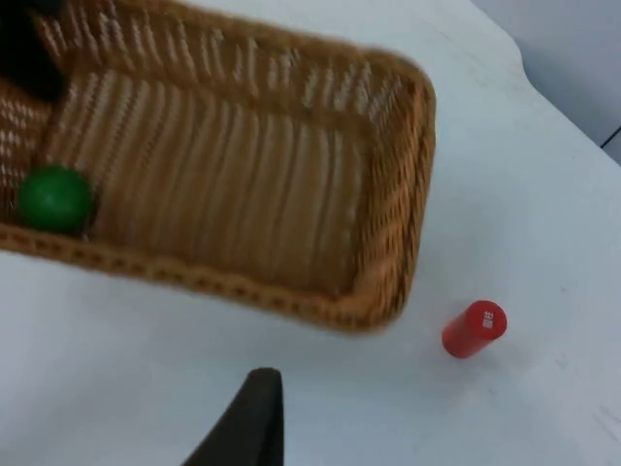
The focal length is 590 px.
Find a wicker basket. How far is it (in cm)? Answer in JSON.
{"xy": [255, 157], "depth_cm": 49.1}
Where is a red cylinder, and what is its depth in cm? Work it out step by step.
Location: (479, 325)
Edges: (461, 314), (486, 344)
Span in the image = √((486 - 461)² + (344 - 314)²) = 39 px
True span ≈ 2.7 cm
Distance from the camera = focal length × true span / span in the image = 590 × 2.7 / 39 = 40.8 cm
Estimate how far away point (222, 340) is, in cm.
44.6
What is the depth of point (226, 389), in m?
0.432
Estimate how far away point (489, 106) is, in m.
0.570
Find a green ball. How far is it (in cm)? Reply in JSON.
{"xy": [54, 196], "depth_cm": 41.1}
